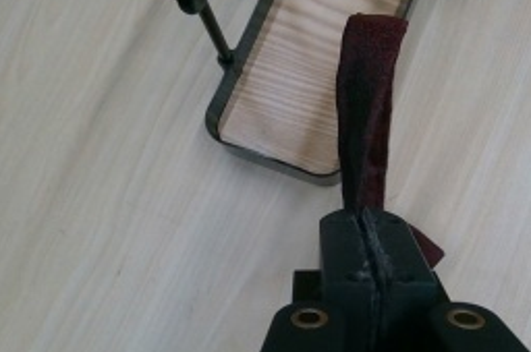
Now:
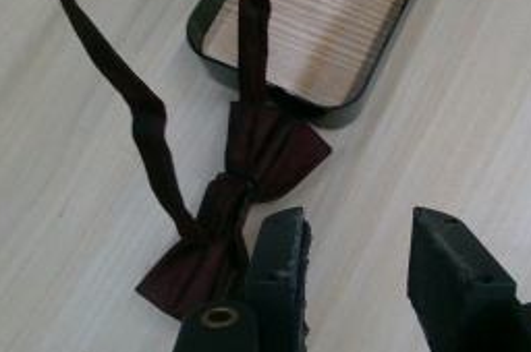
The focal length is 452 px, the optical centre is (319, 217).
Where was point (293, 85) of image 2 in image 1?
[294, 154]
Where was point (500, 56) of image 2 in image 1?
[462, 112]
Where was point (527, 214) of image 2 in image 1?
[494, 242]
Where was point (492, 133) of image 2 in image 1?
[460, 178]
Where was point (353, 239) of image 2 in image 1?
hidden
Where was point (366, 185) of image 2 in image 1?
hidden
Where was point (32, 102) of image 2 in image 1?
[86, 183]
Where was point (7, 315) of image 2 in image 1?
out of view
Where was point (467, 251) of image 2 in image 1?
on the gripper
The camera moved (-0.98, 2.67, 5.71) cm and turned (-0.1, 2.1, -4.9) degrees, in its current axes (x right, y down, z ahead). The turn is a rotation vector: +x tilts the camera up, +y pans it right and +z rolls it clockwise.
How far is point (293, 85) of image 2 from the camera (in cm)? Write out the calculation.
Same point in image 1: (294, 154)
Lens distortion: small
Corrected for the turn = (294, 154) rotated by (0.1, -2.1, 4.9) degrees = (283, 150)
Disparity in y = 150 - 85 = 65 px
Pixels from centre = 150 - 217 = -67 px
Depth = (focal length * move down - pixels from centre * move ahead) / disparity = (452 * 2.67 - (-67) * 5.71) / 65 = (1206.84 - (-382.57)) / 65 = 1589.41 / 65 = 24.5 cm
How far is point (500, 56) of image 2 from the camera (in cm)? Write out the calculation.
Same point in image 1: (462, 112)
Lens distortion: small
Corrected for the turn = (462, 112) rotated by (0.1, -2.1, 4.9) degrees = (452, 124)
Disparity in y = 124 - 56 = 68 px
Pixels from centre = 124 - 217 = -93 px
Depth = (focal length * move down - pixels from centre * move ahead) / disparity = (452 * 2.67 - (-93) * 5.71) / 68 = (1206.84 - (-531.03)) / 68 = 1737.87 / 68 = 25.6 cm
